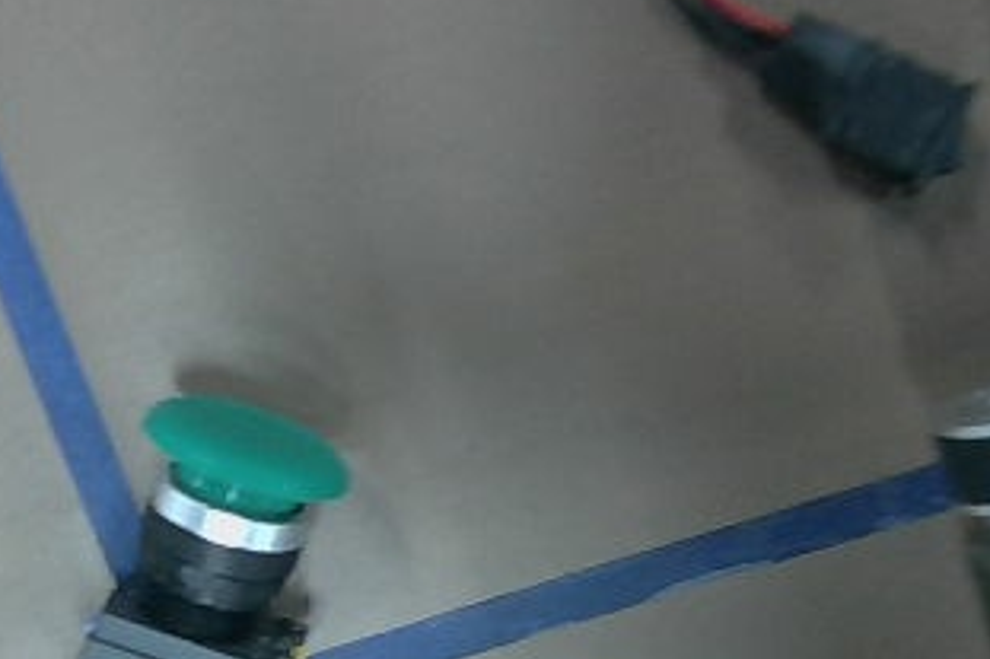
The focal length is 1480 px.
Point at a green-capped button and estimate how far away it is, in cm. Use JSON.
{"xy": [240, 460], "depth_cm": 25.8}
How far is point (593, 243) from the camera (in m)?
0.282
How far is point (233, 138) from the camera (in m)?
0.278
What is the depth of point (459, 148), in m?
0.278
